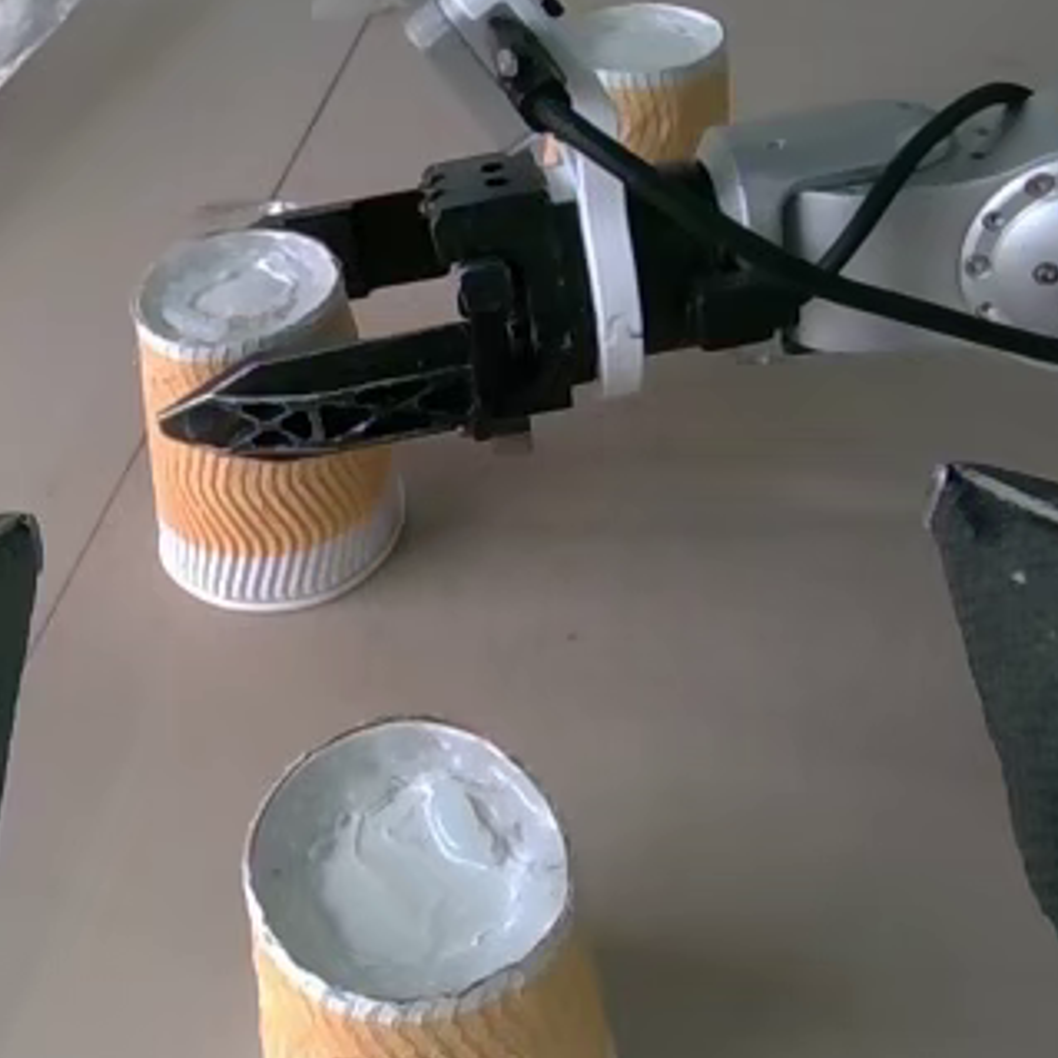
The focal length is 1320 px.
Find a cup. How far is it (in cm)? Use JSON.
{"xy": [436, 1033], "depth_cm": 19.2}
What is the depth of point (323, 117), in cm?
56.4
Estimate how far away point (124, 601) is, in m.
0.367
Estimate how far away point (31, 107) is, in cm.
60.7
